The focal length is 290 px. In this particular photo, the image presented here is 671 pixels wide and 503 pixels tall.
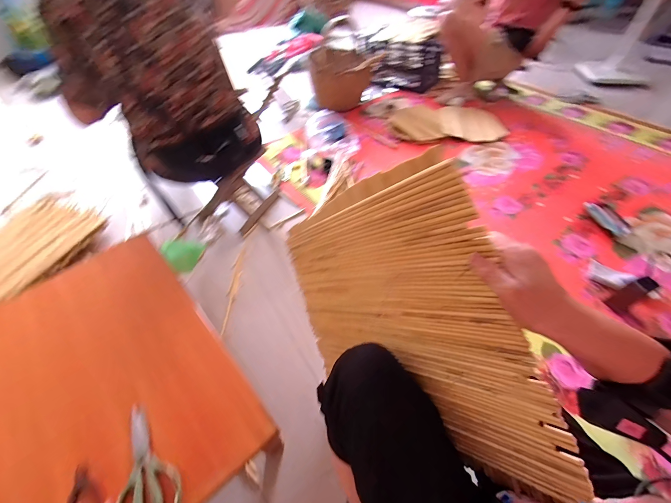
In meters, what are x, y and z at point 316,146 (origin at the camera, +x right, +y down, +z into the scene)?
(-0.100, -0.548, 1.518)

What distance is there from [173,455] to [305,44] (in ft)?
8.577

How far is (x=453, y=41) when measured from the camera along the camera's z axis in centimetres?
160.1

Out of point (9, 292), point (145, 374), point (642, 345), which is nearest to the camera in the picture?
point (642, 345)

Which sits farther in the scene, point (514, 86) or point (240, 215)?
point (514, 86)

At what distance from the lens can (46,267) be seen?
1072mm

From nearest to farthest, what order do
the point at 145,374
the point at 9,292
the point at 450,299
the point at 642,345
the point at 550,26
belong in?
the point at 642,345 → the point at 450,299 → the point at 145,374 → the point at 9,292 → the point at 550,26

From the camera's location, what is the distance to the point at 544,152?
141.2cm

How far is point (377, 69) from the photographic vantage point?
6.132 feet

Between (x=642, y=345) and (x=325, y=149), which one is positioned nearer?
(x=642, y=345)

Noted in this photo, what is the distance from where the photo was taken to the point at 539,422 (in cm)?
33.5

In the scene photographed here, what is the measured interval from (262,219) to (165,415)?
80.8cm

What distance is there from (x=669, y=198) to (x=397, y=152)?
3.605ft

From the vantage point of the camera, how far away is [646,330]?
2.818 feet

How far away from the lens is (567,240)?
1082mm

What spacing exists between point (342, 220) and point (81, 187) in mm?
1586

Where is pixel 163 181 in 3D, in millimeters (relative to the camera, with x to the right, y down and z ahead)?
(-598, -245, 1012)

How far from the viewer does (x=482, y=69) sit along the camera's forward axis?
168.2 cm

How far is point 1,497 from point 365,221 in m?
0.776

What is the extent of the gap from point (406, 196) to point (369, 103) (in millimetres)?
1815

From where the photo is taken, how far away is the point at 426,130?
1480 millimetres

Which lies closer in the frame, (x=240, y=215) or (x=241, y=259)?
(x=241, y=259)

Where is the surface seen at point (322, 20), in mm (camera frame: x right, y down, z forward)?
(-100, -1831, 2309)
